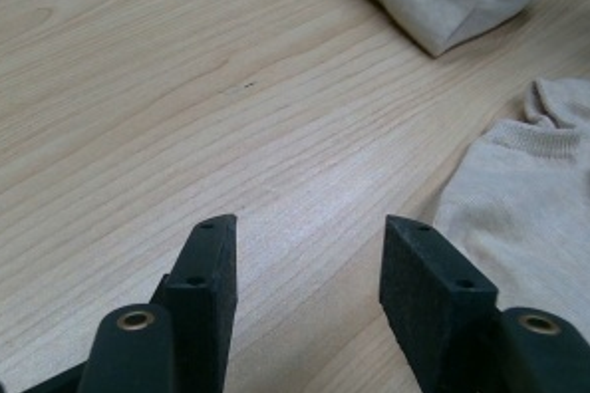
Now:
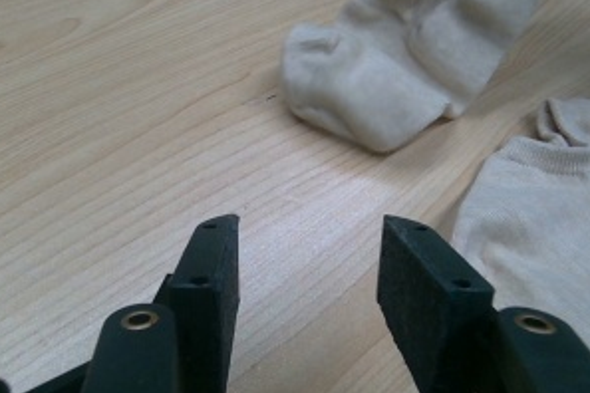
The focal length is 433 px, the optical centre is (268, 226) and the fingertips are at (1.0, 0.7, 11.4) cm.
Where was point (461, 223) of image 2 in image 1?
[443, 210]
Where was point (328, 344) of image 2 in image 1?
[306, 338]
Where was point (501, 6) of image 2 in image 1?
out of view
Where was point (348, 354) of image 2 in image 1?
[326, 348]
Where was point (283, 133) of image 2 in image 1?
[262, 122]
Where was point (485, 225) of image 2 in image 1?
[468, 211]
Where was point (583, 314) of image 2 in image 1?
[569, 302]
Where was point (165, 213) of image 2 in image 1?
[139, 206]
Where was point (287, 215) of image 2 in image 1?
[264, 206]
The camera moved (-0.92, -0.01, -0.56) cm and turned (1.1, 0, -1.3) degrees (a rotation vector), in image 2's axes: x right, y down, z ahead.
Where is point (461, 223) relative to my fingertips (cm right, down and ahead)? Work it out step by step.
In image 1: (443, 210)
Lens distortion: small
Without the rotation = (443, 210) rotated by (-1.1, 0, 1.3) degrees = (443, 222)
Parallax in x = 443 − 461 = -18 px
Pixels from centre = 443 − 268 = 175 px
Depth = (focal length × move right − pixels from centre × move ahead) / parallax = (433 × (-0.92) − 175 × (-0.56)) / (-18) = (-398.36 − (-98)) / (-18) = -300.36 / (-18) = 16.7 cm
Right of the camera = (x − centre x) × depth / focal length = (461 − 268) × 16.7 / 433 = 7.4 cm
Down from the camera = (y − centre y) × depth / focal length = (223 − 226) × 16.7 / 433 = -0.1 cm
Offset = (right, down, depth) − fingertips = (7.4, -0.1, 16.7) − (1.0, 0.7, 11.4) = (6.4, -0.8, 5.3) cm
Would closing now pinch that exact spot? no
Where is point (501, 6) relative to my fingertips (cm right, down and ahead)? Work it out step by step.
In image 1: out of view, so can't triangulate
Estimated depth ≈ 17.1 cm
Right of the camera = (x − centre x) × depth / focal length = (501 − 268) × 17.1 / 433 = 9.2 cm
Down from the camera = (y − centre y) × depth / focal length = (6 − 226) × 17.1 / 433 = -8.7 cm
Offset = (right, down, depth) − fingertips = (9.2, -8.7, 17.1) − (1.0, 0.7, 11.4) = (8.2, -9.4, 5.7) cm
Would closing now pinch that exact spot? no
